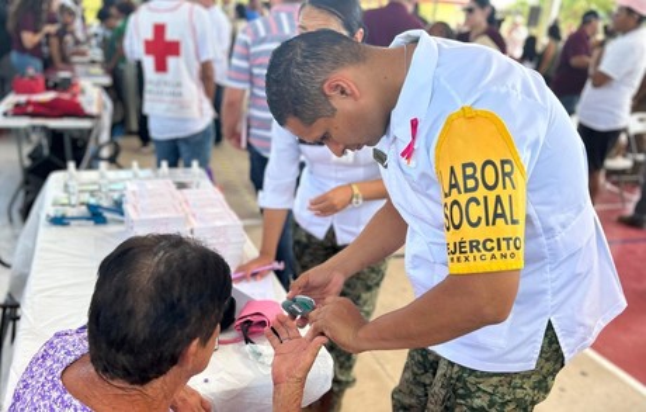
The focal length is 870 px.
If you measured straight from the plastic bottle at (72, 183) to the pink ribbon pin at (410, 144) with a ruler, what would you get in m? Format: JSON
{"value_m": 1.67}
Work out how long the pink ribbon pin is. Use m. Format: JSON
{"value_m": 0.09}
Could you tell me how long the plastic bottle at (72, 183) is in the real world in m? Format: JSON
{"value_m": 0.16}
Please identify which of the plastic bottle at (72, 183) and the pink ribbon pin is nearest the camera. Format: JSON
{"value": "pink ribbon pin"}
